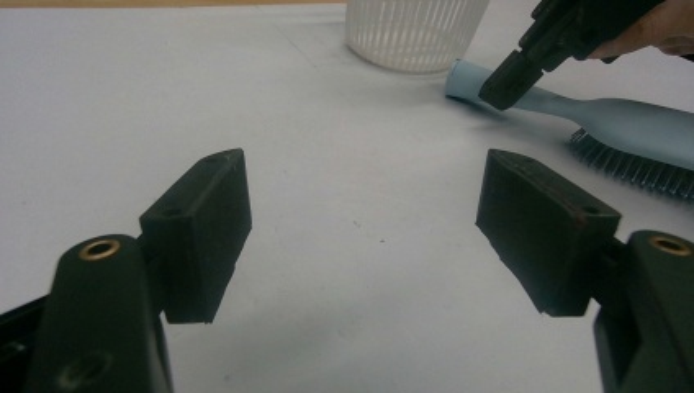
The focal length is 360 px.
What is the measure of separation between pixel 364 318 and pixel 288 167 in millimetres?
100

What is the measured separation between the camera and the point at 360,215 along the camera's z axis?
191 mm

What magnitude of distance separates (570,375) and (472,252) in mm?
65

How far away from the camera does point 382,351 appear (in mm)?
140

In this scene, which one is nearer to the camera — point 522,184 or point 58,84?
point 522,184

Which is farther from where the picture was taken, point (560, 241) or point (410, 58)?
point (410, 58)

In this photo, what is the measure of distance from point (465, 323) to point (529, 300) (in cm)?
3.9

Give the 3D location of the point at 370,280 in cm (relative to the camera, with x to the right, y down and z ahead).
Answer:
(1.2, 3.9, 16.3)

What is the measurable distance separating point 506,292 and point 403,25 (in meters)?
0.226

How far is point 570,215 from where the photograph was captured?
0.075m

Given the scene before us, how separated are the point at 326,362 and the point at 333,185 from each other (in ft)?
0.324

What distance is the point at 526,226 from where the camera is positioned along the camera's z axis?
0.088 metres

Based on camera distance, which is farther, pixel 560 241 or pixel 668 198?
pixel 668 198

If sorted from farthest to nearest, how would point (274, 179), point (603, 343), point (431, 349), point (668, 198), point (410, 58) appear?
point (410, 58) > point (668, 198) > point (274, 179) > point (431, 349) > point (603, 343)

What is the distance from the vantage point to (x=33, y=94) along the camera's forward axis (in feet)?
0.721

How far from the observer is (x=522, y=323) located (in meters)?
0.159

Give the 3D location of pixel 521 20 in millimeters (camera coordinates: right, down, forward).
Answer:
(256, -256, 512)

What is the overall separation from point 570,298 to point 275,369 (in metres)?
0.099

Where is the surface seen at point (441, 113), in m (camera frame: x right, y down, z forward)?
(0.077, -0.066, 0.284)

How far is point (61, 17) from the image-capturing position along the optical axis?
0.301 meters

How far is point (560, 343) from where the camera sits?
0.156m

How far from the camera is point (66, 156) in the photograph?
0.187 m

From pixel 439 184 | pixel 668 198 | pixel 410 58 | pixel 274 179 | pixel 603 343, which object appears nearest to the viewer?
pixel 603 343
